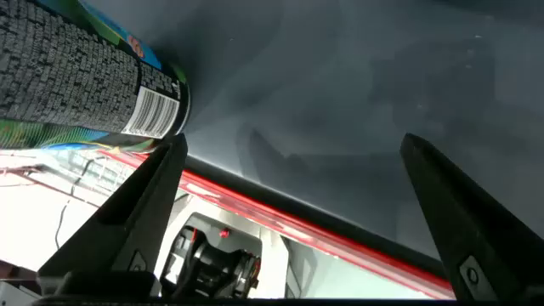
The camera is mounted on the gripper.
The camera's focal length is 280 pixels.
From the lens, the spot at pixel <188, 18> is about 18.6 cm away.
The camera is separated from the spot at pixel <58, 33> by 10.2 cm.
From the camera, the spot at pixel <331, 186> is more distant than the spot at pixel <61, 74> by 5.3 cm.
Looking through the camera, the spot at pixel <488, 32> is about 15.4 cm away.
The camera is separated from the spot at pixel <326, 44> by 16.7 cm.
